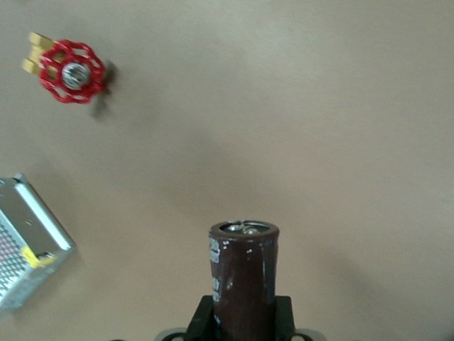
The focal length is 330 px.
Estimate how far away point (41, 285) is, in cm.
34.6
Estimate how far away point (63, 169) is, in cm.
32.3
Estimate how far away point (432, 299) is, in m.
0.25
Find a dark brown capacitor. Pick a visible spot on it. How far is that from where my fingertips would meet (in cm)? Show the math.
Where the fingertips would meet: pixel (245, 327), depth ≈ 16.4 cm
Dark brown capacitor: pixel (245, 301), depth ≈ 13.3 cm
Ahead = object depth - fingertip depth = 13.3 - 16.4 = -3.1 cm
Right of the fingertips ≈ 0.2 cm
Down from the fingertips ≈ -2.2 cm
Total distance = sqrt(ahead^2 + right^2 + down^2) = sqrt((-3.1)^2 + 0.2^2 + (-2.2)^2) = 3.8 cm
